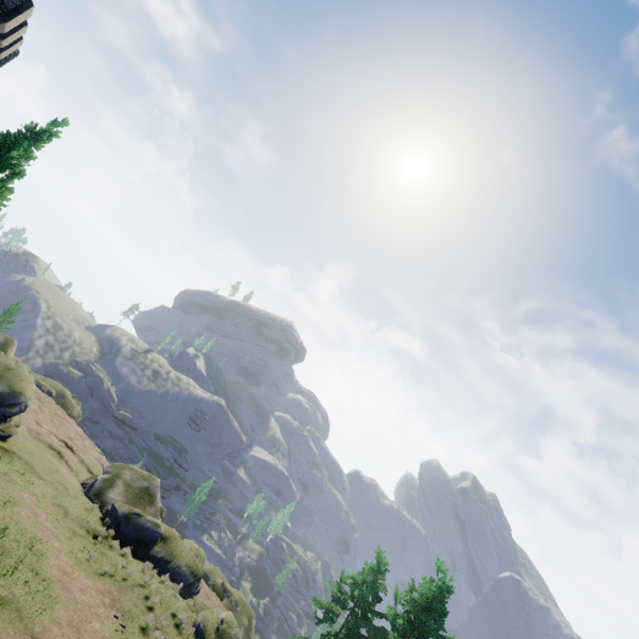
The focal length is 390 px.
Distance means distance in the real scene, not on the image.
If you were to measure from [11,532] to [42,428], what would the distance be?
118 ft

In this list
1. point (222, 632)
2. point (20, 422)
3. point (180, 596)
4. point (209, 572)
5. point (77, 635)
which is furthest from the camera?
point (209, 572)

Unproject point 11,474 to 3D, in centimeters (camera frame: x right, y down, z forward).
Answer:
(-2527, 1247, 3386)

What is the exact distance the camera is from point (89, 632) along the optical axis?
22681 mm

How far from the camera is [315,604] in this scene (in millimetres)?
27383

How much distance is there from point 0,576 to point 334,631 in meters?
20.2

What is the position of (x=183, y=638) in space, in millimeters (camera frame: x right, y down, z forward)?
(-8478, 19835, 26398)

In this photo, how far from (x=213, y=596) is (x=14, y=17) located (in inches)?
2471

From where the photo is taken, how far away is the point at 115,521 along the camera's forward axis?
38.2 meters

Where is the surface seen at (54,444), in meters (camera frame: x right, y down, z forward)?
(-33.44, 15.32, 51.61)

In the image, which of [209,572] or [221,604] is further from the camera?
[209,572]

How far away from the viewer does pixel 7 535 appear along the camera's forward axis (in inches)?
997

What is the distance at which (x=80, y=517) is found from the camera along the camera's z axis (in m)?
35.9

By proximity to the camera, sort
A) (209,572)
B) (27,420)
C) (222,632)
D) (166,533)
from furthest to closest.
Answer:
(209,572) > (27,420) > (166,533) > (222,632)

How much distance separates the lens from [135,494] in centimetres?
4462

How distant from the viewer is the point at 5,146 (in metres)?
11.1

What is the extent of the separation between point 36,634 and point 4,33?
26.4 meters

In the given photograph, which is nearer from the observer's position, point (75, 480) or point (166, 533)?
point (166, 533)

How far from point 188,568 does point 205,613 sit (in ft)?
18.7

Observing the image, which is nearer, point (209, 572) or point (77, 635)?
point (77, 635)

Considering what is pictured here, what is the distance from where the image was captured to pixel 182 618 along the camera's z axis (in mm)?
27877

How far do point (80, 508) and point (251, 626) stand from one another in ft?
111

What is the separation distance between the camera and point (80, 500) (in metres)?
39.6
